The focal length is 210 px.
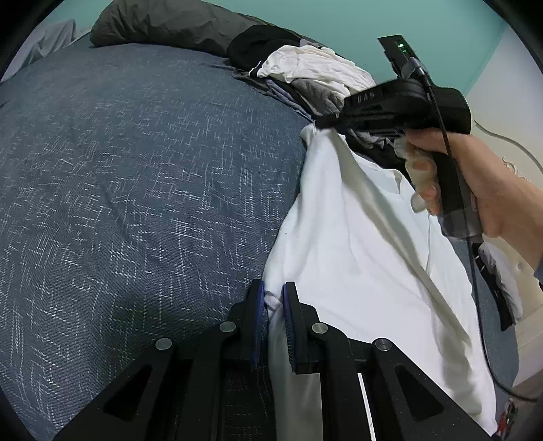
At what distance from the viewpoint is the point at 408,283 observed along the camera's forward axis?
0.194m

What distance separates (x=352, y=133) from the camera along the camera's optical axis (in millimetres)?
375

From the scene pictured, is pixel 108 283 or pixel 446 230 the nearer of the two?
pixel 108 283

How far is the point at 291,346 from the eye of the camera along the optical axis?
0.236ft

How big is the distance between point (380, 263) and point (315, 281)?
0.096 metres

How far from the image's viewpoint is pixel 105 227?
0.089m

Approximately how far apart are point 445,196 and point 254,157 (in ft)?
0.603

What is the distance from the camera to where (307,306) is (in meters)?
0.094

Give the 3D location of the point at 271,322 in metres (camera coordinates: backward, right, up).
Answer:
(-0.105, 0.000, -0.048)

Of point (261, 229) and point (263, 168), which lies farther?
point (263, 168)

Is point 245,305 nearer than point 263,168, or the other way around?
point 245,305

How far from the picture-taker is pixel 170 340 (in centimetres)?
6.7

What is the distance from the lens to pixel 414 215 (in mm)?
315

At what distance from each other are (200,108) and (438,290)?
0.386m

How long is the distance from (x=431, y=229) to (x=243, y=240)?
38.8 centimetres

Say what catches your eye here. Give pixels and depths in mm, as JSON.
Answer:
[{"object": "white shirt", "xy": [356, 244], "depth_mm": 183}]

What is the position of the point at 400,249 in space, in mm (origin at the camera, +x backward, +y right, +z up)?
(-221, 156, -20)

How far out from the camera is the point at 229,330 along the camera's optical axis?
75mm
